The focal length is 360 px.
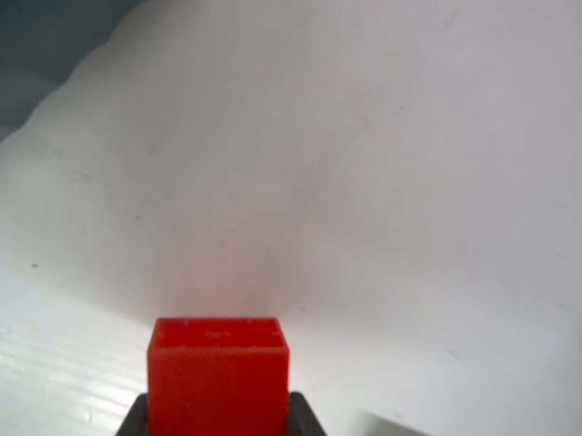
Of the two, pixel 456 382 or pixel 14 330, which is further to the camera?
pixel 456 382

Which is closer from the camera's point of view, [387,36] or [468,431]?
[387,36]

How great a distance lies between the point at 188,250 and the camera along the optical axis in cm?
10.9

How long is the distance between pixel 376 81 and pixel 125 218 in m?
0.085

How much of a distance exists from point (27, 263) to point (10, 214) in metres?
0.015

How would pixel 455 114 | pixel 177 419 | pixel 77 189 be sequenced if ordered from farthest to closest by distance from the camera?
pixel 455 114 → pixel 77 189 → pixel 177 419

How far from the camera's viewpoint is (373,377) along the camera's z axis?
5.07 inches

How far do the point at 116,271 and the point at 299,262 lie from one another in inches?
2.27

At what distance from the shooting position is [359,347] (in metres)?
0.126

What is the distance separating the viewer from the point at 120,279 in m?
0.106

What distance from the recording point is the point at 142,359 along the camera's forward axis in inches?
4.39

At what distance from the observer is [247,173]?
0.109 m

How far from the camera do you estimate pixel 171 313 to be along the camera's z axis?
0.111 meters

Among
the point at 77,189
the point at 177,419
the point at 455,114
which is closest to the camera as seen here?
the point at 177,419

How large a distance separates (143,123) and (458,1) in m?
0.097

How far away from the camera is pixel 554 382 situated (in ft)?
0.464

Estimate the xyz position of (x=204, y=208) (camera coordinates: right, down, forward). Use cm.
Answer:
(-2.7, -0.3, 10.8)

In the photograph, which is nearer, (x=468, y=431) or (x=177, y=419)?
(x=177, y=419)

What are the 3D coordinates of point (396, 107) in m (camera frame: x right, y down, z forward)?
(0.030, -0.031, 0.115)

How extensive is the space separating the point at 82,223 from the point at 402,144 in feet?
0.327

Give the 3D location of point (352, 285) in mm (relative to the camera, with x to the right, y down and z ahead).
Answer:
(18, 20, 122)

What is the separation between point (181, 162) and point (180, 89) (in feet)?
0.066

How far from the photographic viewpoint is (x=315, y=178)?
0.114 metres
